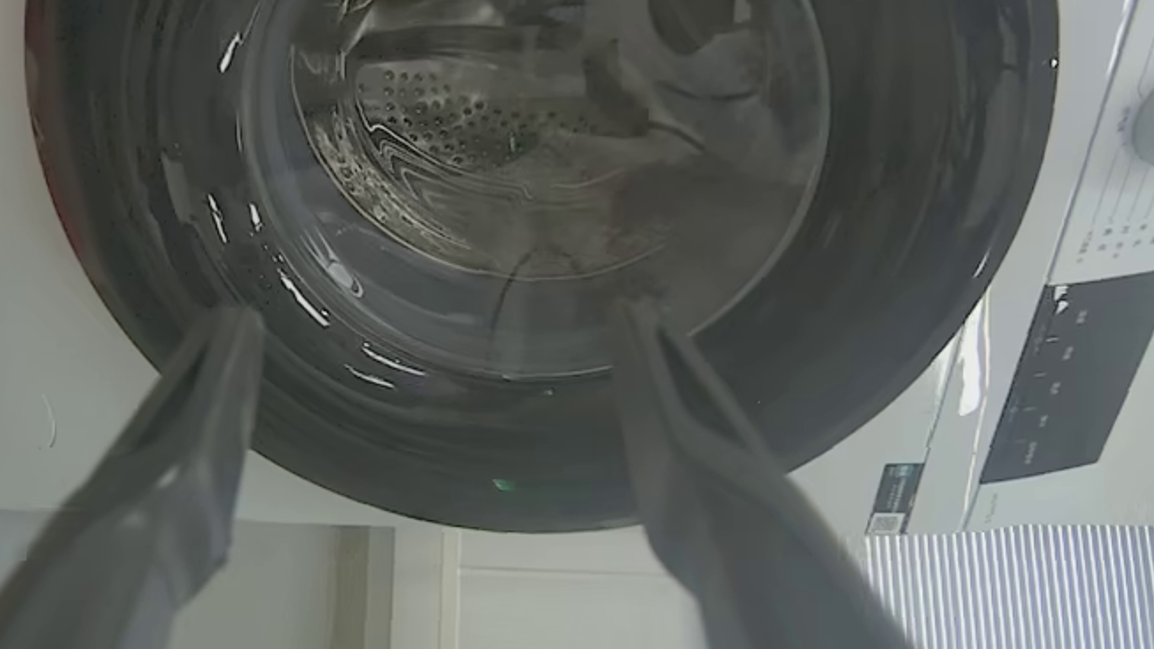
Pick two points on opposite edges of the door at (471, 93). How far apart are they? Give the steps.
Actual span ≈ 48.0 cm
Edge pixels: (30, 93), (1052, 93)
Apparent span = 1052 - 30 = 1022 px
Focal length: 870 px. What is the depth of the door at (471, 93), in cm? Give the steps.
Distance = focal length × actual span / apparent span = 870 × 48.0 / 1022 = 40.9 cm
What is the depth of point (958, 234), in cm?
41.7
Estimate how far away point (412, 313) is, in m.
0.548
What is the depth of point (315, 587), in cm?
158.0
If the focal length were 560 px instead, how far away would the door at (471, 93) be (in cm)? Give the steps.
Distance = focal length × actual span / apparent span = 560 × 48.0 / 1022 = 26.3 cm
